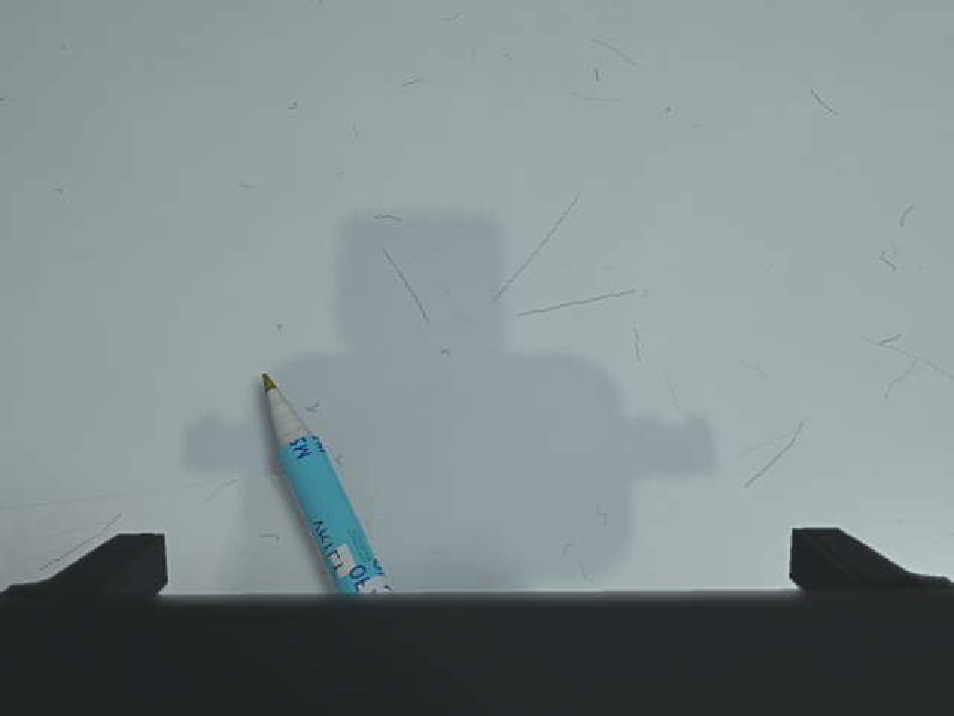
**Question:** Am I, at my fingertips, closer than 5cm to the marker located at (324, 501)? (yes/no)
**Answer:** no

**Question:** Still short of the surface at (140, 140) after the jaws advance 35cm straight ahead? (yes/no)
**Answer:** no

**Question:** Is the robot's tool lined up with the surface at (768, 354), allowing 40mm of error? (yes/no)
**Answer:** no

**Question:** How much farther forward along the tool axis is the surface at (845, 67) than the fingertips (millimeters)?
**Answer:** 193mm

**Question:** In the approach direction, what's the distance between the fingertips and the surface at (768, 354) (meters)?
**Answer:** 0.131m

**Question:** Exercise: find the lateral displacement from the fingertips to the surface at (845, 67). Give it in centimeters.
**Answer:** right: 15.2cm

